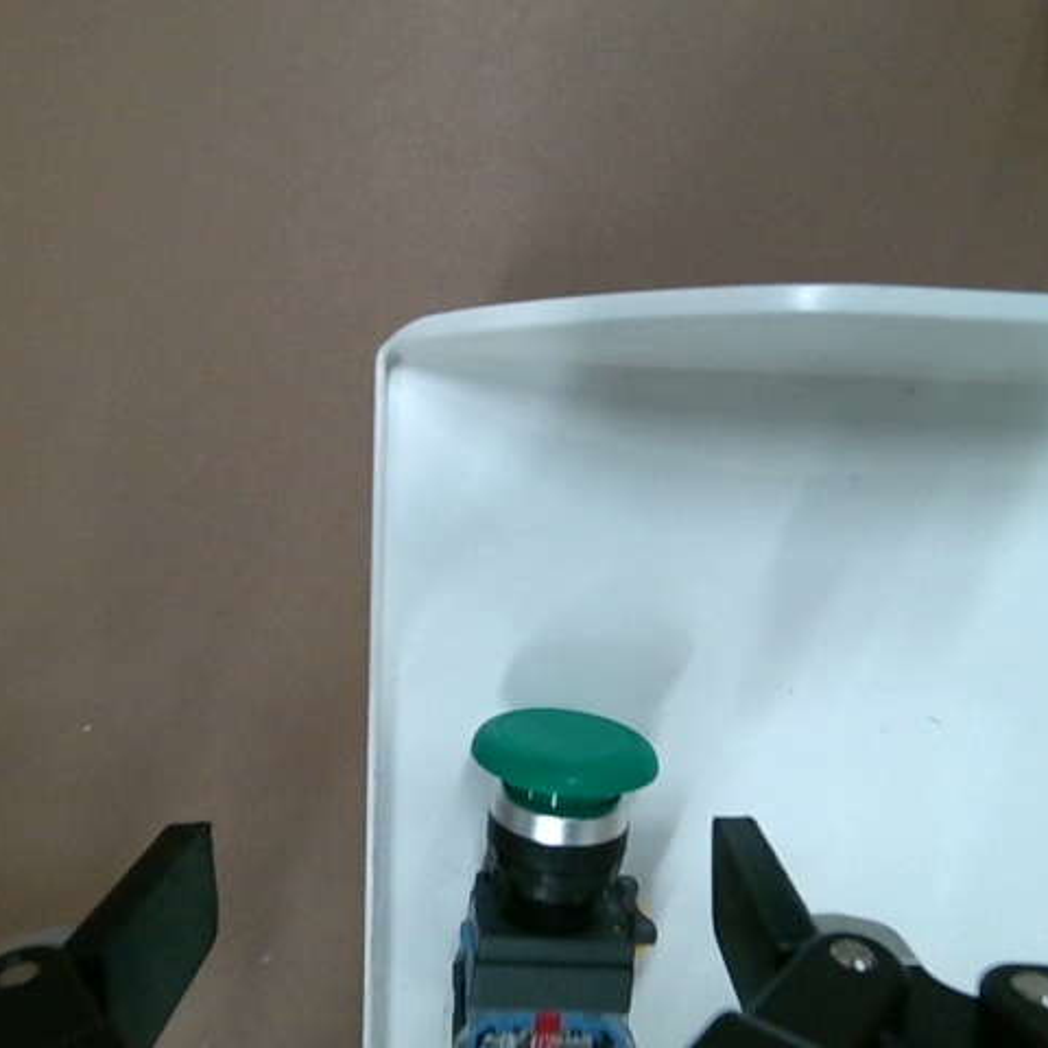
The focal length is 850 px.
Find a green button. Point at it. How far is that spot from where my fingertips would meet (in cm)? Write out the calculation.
Where the fingertips would meet: pixel (462, 835), depth ≈ 16.4 cm
Green button: pixel (564, 763), depth ≈ 16.4 cm
Forward = object depth − fingertip depth = 16.4 − 16.4 = 0.0 cm
Right of the fingertips ≈ 2.0 cm
Down from the fingertips ≈ -1.4 cm
Straight-line distance = √(forward² + right² + down²) = √(0.0² + 2.0² + (-1.4)²) = 2.4 cm
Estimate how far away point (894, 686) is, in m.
0.202
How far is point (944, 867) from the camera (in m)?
0.205
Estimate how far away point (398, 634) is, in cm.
19.1
